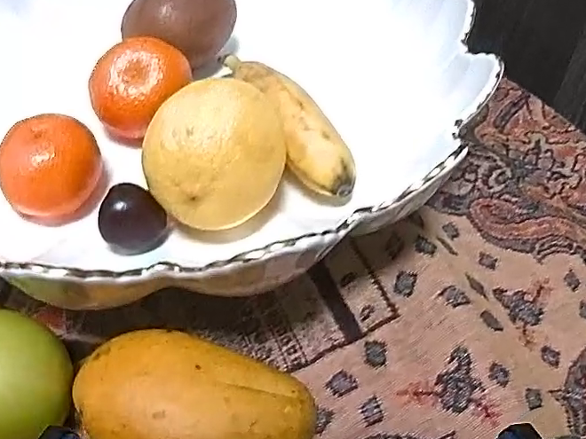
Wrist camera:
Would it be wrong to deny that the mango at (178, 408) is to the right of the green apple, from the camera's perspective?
Yes.
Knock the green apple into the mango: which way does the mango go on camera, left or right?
Right.
